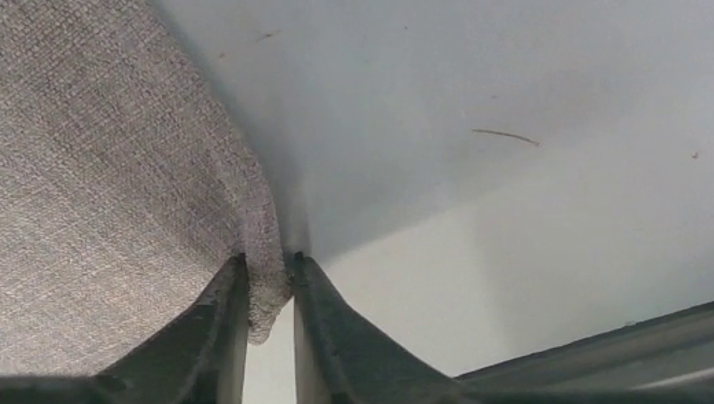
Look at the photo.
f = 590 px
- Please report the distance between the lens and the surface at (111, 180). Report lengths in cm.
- Looks like 12.7 cm.
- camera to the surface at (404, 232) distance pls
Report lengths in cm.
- Maybe 14.6 cm.
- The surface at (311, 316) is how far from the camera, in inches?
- 4.1 in from the camera.
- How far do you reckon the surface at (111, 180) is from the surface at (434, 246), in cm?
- Straight line: 7.9 cm.
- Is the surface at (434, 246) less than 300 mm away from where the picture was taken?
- Yes.
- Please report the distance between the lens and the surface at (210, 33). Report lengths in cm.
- 10.9 cm from the camera.
